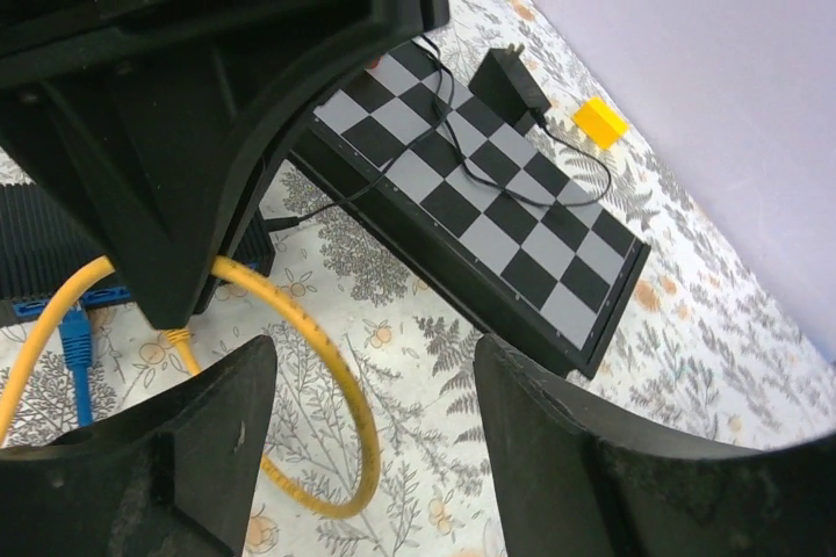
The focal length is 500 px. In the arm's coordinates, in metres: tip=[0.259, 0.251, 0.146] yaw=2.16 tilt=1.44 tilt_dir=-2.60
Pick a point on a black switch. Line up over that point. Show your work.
Black switch: at (26, 250)
Where the gripper would land: (279, 453)
Gap right in the image ≈ -0.136 m
Gap up in the image ≈ 0.075 m
Image right, in the arm's axes = (cos(yaw), sin(yaw)) = (cos(2.16), sin(2.16)) = (-0.556, 0.831)
Image up, in the arm's axes = (-sin(yaw), cos(yaw)) = (-0.831, -0.556)
Move = gap right × image right + gap up × image up = -0.136 × (-0.556, 0.831) + 0.075 × (-0.831, -0.556) = (0.013, -0.155) m
Goal = tip + move = (0.259, 0.251) + (0.013, -0.155) = (0.272, 0.096) m
Length of the move = √(0.013² + (-0.155)²) = 0.156 m
Lined up already (within 0.02 m)? 0.156 ≥ 0.02, so no
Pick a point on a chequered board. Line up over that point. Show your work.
Chequered board: at (484, 221)
Where the gripper would land: (279, 453)
Gap right in the image ≈ 0.119 m
Gap up in the image ≈ 0.159 m
Image right, in the arm's axes = (cos(yaw), sin(yaw)) = (cos(2.16), sin(2.16)) = (-0.556, 0.831)
Image up, in the arm's axes = (-sin(yaw), cos(yaw)) = (-0.831, -0.556)
Move = gap right × image right + gap up × image up = 0.119 × (-0.556, 0.831) + 0.159 × (-0.831, -0.556) = (-0.198, 0.010) m
Goal = tip + move = (0.259, 0.251) + (-0.198, 0.010) = (0.061, 0.261) m
Length of the move = √((-0.198)² + 0.010²) = 0.198 m
Lined up already (within 0.02 m)? 0.198 ≥ 0.02, so no
